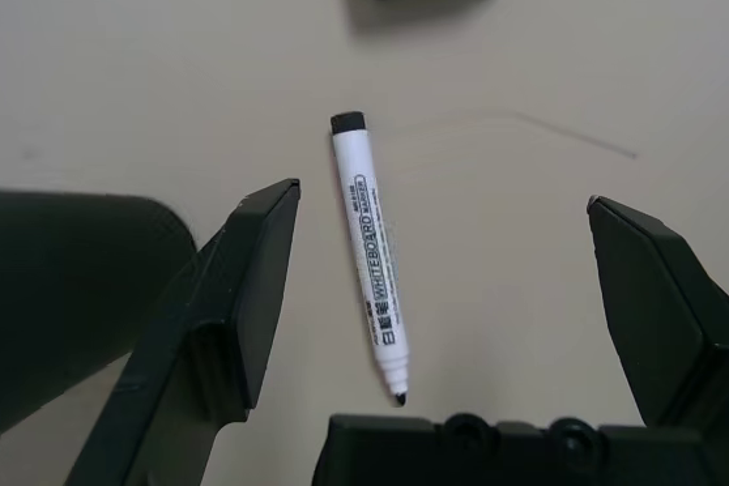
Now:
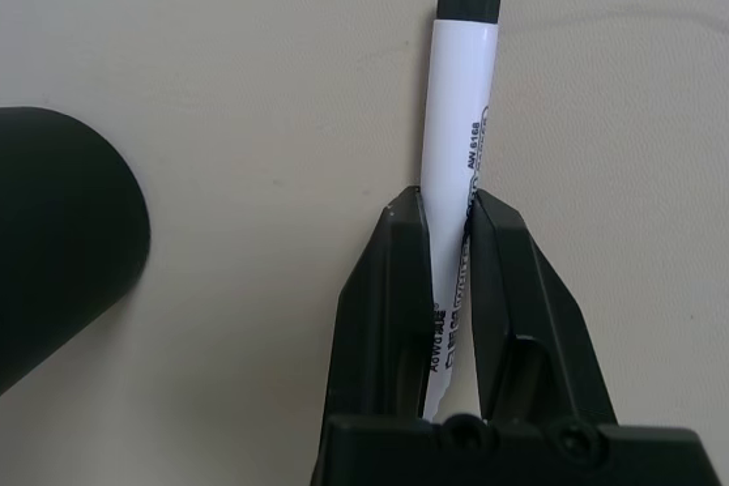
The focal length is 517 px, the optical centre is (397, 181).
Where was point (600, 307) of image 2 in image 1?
[493, 298]
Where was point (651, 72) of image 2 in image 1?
[499, 149]
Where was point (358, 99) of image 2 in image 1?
[332, 178]
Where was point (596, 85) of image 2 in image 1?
[470, 159]
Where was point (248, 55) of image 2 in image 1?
[266, 157]
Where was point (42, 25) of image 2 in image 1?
[141, 148]
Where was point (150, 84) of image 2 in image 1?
[206, 178]
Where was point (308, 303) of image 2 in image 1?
[306, 314]
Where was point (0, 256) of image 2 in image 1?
[136, 261]
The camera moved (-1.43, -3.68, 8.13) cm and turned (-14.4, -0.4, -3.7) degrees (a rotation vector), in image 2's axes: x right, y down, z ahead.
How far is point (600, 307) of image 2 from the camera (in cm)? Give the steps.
In image 1: (493, 298)
Lens distortion: small
With the camera's turn undone = (493, 298) rotated by (14.4, 0.4, 3.7) degrees = (491, 172)
Disparity in y = 172 - 307 = -135 px
Pixels from centre = 172 - 181 = -9 px
Depth = (focal length * move down - pixels from centre * move ahead) / disparity = (517 * (-3.68) - (-9) * 8.13) / (-135) = (-1902.56 - (-73.17)) / (-135) = -1829.39 / (-135) = 13.6 cm
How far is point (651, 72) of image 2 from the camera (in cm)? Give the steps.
In image 1: (499, 149)
Lens distortion: small
With the camera's turn undone = (499, 149) rotated by (14.4, 0.4, 3.7) degrees = (514, 21)
Disparity in x = 514 - 651 = -137 px
Pixels from centre = 514 - 397 = 117 px
Depth = (focal length * move right - pixels from centre * move ahead) / disparity = (517 * (-1.43) - 117 * 8.13) / (-137) = (-739.31 - 951.21) / (-137) = -1690.52 / (-137) = 12.3 cm
